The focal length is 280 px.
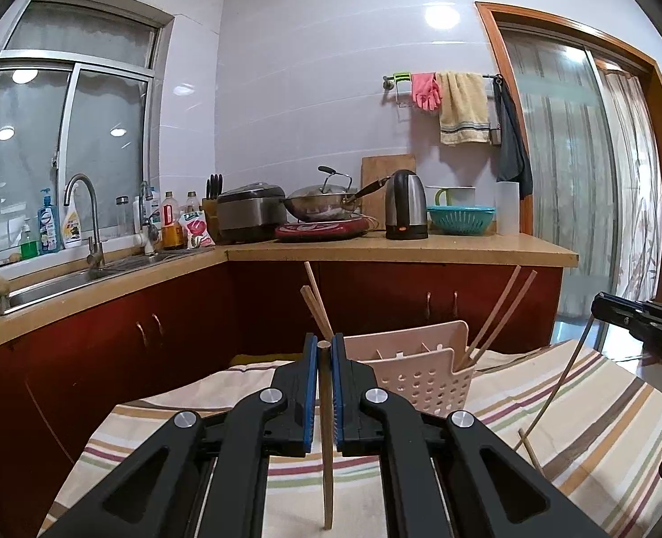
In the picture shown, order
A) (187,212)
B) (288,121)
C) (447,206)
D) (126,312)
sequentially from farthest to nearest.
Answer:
(288,121), (187,212), (447,206), (126,312)

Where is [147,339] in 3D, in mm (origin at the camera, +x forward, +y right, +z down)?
(610, -496, 189)

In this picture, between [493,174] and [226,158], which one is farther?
[226,158]

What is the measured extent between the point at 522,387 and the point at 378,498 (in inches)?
12.61

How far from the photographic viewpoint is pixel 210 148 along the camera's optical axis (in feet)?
4.95

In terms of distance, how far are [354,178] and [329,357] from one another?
1.28 meters

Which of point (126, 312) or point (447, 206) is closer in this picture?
point (126, 312)

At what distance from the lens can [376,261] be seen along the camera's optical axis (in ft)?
2.45

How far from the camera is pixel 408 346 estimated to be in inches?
13.37

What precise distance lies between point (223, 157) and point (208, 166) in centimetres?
10.6

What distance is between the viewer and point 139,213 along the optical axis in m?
1.04

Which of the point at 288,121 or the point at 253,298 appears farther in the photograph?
the point at 288,121

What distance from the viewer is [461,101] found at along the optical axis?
0.92 m

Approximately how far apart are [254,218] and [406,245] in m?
0.61

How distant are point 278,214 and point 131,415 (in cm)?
93.1

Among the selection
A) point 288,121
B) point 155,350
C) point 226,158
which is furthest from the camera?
point 226,158

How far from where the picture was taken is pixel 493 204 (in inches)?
42.15

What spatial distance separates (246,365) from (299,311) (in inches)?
13.72

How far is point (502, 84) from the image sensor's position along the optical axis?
2.805ft

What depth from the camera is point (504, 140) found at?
90.0cm

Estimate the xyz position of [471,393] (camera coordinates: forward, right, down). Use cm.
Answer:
(38.0, 23.4, 20.4)

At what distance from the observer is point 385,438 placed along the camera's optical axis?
60mm

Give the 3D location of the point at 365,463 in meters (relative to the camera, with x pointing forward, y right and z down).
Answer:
(0.277, 0.045, 0.240)
